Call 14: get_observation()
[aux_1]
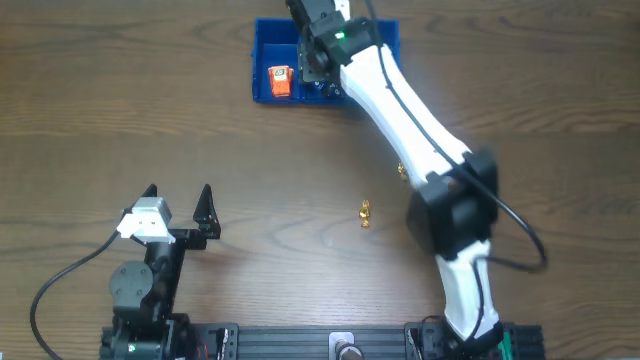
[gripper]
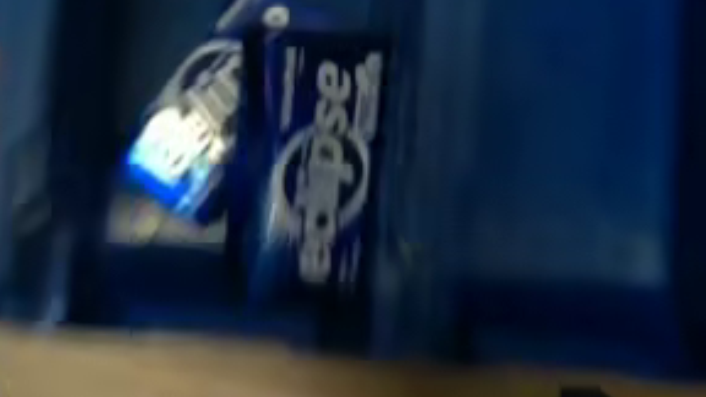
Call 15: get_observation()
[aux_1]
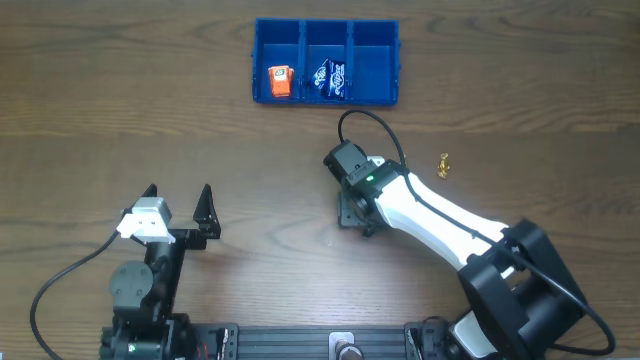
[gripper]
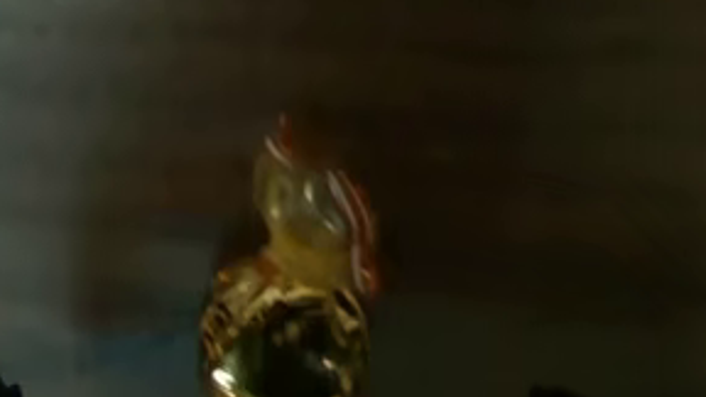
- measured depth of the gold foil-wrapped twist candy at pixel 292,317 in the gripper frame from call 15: 96 mm
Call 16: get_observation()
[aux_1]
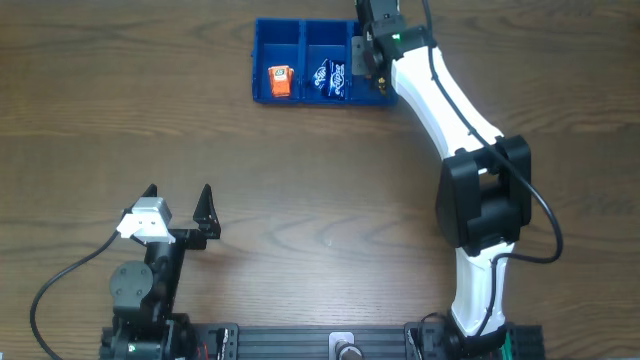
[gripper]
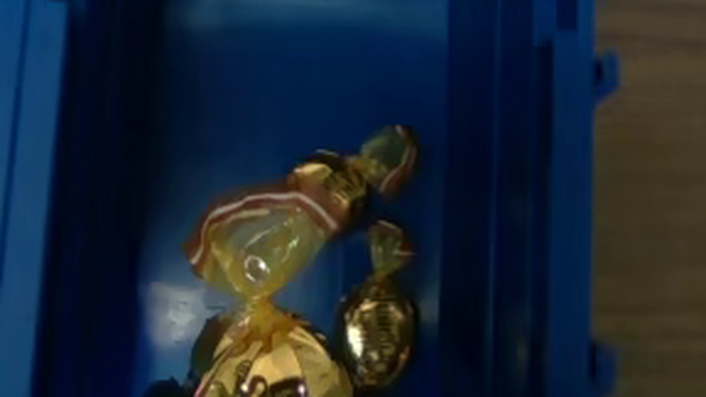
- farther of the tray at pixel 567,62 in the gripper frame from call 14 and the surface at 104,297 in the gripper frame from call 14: The tray at pixel 567,62 in the gripper frame from call 14
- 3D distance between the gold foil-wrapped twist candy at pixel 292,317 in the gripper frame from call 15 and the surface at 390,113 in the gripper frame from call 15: 28 mm
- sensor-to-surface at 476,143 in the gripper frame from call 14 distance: 266 mm
